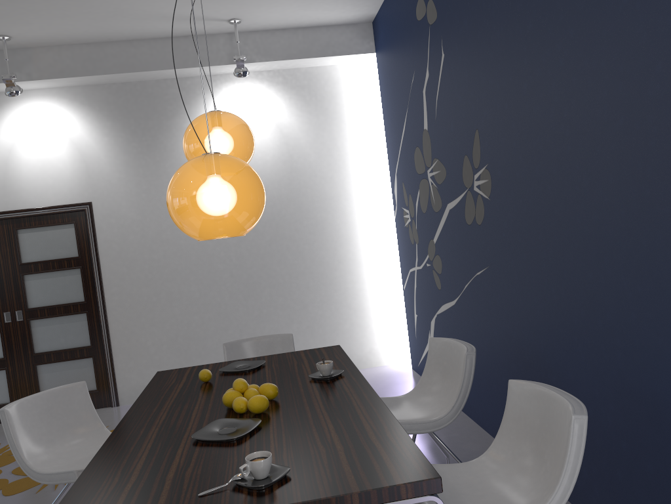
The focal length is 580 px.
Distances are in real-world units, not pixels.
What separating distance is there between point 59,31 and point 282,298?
10.5 ft

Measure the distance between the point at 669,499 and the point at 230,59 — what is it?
196 inches

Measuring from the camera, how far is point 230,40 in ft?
18.4

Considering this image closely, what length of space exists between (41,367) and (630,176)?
18.3 ft

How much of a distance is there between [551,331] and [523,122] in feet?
3.46

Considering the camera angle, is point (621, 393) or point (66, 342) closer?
point (621, 393)

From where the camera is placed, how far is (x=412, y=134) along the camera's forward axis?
16.0ft

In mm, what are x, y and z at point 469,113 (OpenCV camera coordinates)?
(831, -856, 3605)

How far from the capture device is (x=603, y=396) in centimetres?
252

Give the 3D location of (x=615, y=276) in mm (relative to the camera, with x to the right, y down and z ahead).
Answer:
(1120, 98, 2322)

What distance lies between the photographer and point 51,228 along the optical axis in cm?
575

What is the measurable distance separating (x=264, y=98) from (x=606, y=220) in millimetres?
4308

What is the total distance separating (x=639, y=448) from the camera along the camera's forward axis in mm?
2304

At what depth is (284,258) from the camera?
603cm

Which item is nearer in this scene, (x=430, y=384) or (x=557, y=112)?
(x=557, y=112)

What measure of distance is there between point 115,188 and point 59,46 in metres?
1.37

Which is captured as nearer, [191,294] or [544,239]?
[544,239]

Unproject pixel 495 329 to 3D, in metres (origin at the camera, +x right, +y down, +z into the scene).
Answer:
(1.00, 0.48, 3.62)

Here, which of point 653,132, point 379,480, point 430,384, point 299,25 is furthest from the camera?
point 299,25

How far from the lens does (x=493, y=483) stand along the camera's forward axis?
2.25 m

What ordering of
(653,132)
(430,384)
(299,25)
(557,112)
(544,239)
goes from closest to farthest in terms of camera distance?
(653,132), (557,112), (544,239), (430,384), (299,25)

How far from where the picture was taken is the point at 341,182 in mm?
6090

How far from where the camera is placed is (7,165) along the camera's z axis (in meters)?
5.65
